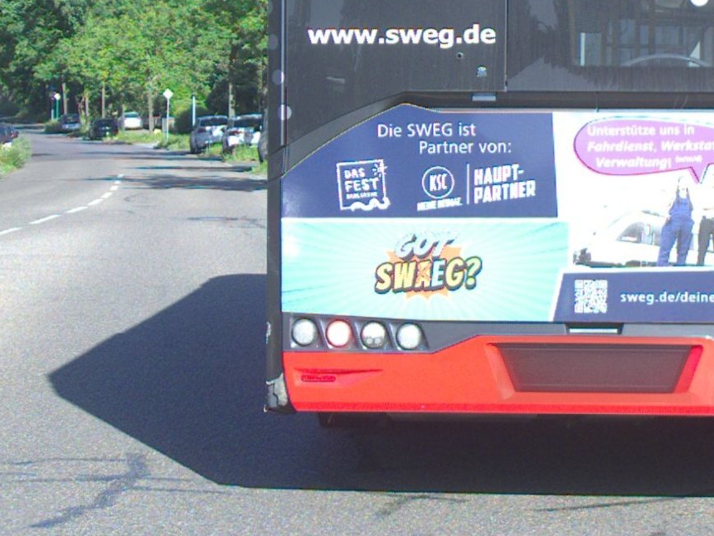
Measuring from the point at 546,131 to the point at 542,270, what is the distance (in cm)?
51

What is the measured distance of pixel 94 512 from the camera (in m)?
11.0

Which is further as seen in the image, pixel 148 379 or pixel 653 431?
pixel 148 379

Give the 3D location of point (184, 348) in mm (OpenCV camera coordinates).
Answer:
(-1147, 528, 18873)

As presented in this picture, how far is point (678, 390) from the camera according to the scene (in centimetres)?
1068

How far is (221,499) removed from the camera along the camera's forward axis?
11.5 m

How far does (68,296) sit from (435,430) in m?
12.7

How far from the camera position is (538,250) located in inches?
418

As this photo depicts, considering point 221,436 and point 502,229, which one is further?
point 221,436

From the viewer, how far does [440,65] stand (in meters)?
10.6

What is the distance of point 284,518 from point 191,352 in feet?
25.0

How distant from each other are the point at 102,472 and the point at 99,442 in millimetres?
1080

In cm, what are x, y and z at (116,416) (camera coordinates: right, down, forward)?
(-124, 76, 1469)

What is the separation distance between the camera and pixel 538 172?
10.6 m

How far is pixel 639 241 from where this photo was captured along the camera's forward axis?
34.7ft

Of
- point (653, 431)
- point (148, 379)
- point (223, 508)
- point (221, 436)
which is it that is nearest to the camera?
point (223, 508)

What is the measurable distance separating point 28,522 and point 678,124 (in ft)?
9.42

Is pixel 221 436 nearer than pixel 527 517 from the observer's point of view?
No

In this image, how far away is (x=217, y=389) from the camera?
16.2 metres

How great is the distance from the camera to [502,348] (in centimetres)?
1063

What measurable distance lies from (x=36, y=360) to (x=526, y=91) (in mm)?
7923

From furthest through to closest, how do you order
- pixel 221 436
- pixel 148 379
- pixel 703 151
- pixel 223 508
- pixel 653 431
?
pixel 148 379 > pixel 221 436 > pixel 653 431 > pixel 223 508 > pixel 703 151

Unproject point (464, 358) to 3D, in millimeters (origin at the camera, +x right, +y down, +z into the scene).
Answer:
(403, 337, 10669)
